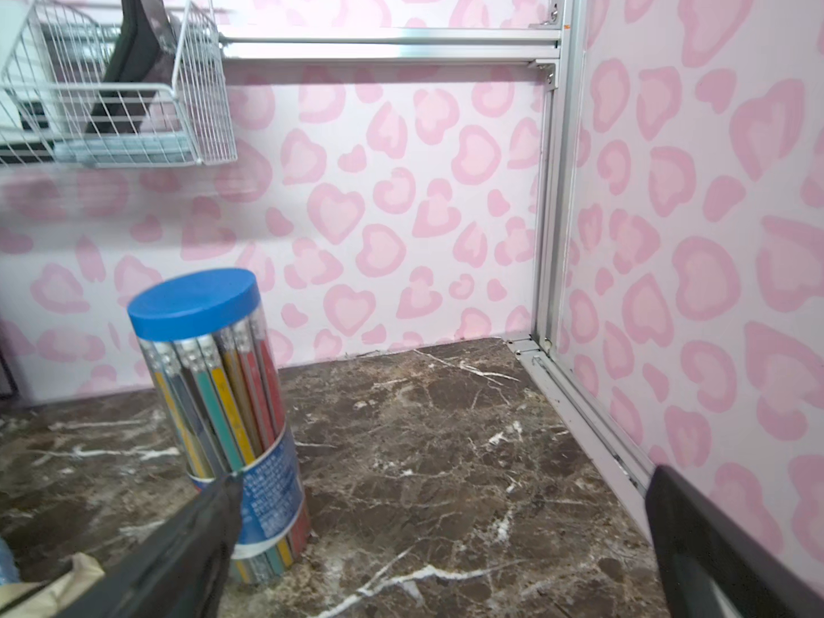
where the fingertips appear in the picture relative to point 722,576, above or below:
above
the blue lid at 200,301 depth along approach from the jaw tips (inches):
4.9
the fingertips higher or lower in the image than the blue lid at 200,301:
lower
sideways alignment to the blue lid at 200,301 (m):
left: 0.133
